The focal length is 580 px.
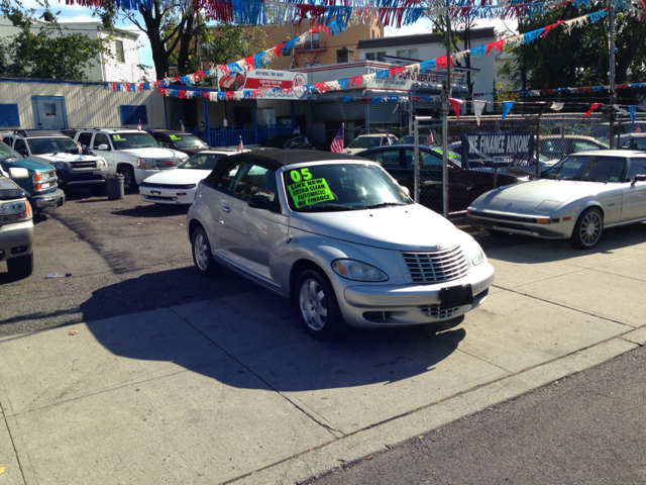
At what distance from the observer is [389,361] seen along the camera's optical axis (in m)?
5.09

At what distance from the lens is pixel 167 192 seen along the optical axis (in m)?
12.8

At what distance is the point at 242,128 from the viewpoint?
28969 mm

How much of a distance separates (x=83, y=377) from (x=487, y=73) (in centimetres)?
3885

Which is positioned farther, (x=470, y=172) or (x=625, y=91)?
(x=625, y=91)

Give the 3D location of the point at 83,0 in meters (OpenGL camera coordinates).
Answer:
(-2.92, 2.94, -7.05)

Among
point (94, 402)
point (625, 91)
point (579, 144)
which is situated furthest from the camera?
point (625, 91)

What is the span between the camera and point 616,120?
1273cm

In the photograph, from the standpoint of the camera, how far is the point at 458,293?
5.20 meters

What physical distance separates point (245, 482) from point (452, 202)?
8.54m

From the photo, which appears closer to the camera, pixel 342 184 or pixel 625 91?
pixel 342 184

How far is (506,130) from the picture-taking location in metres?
10.7

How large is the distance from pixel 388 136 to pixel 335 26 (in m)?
8.50

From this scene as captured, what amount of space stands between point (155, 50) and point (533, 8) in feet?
65.5

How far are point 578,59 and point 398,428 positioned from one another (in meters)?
35.9

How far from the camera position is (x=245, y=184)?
6738 millimetres

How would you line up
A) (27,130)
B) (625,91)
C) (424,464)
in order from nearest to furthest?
(424,464) → (27,130) → (625,91)

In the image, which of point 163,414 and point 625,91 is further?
point 625,91

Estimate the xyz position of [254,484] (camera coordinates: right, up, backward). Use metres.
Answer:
(-0.40, -1.42, -3.40)

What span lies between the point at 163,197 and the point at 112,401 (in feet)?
29.7

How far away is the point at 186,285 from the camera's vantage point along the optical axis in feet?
24.1

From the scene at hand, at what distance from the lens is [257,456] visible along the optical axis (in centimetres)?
367

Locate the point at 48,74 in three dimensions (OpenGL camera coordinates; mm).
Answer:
(-16416, 10068, -34656)
